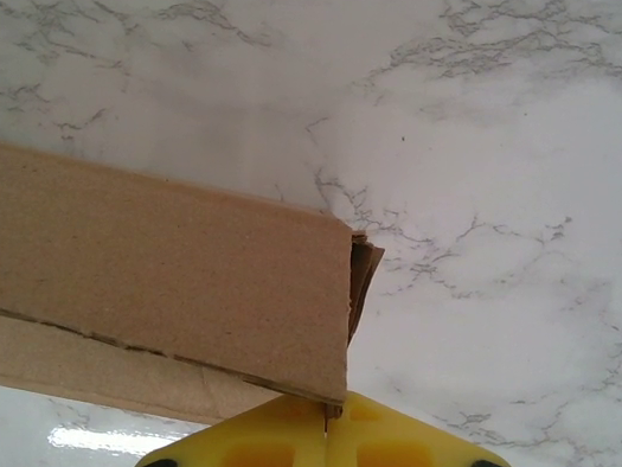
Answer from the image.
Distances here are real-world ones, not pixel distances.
Please determine how far apart point (510,283) and point (574,116) are. I get 10.1 centimeters.
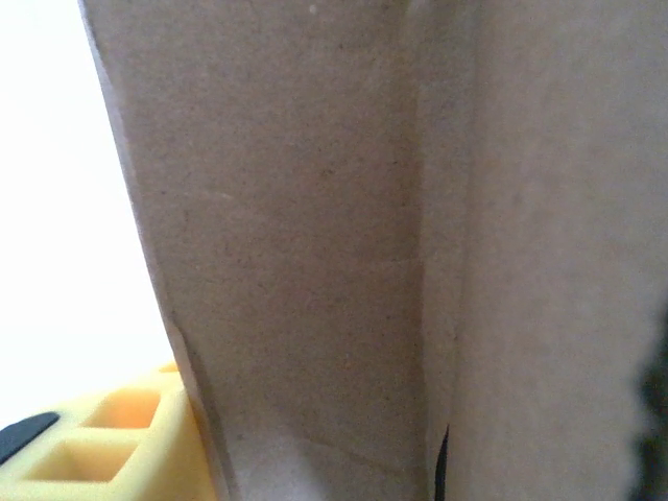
Please determine how far apart point (19,183) and point (60,141) are. I get 3.2 centimeters.
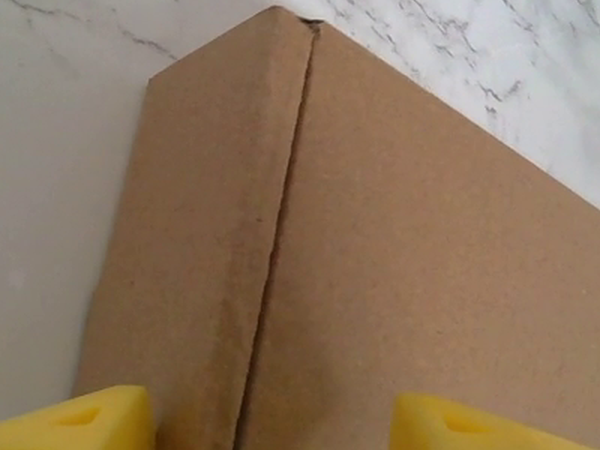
Please determine how far apart point (8,368) and point (426,131) are. I get 9.7 centimeters.
